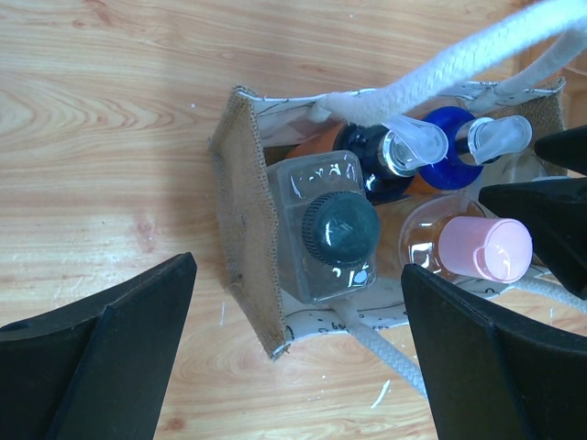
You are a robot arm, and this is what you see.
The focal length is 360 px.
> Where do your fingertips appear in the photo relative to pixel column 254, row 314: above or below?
above
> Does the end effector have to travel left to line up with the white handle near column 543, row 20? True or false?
false
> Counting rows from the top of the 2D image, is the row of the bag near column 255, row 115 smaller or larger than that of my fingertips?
smaller
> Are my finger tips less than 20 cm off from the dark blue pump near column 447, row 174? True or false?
true
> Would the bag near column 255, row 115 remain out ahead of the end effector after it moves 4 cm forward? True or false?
true
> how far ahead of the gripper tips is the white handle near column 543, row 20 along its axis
3.0 cm
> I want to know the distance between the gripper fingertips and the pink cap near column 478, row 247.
8.4 cm
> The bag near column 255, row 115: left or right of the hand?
left
